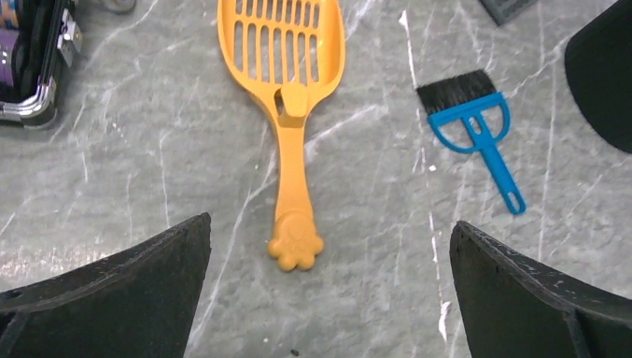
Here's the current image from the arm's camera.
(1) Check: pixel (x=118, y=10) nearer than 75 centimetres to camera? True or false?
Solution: true
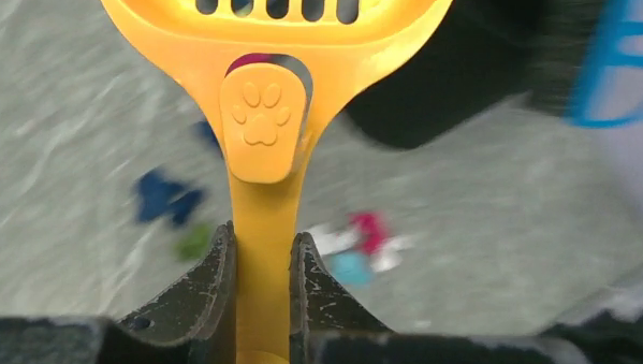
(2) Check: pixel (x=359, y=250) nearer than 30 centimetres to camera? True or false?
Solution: false
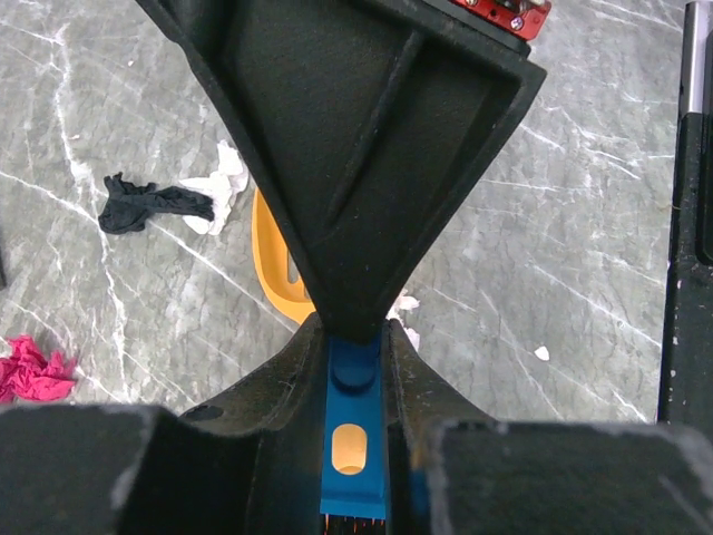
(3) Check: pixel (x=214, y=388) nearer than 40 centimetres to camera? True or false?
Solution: true
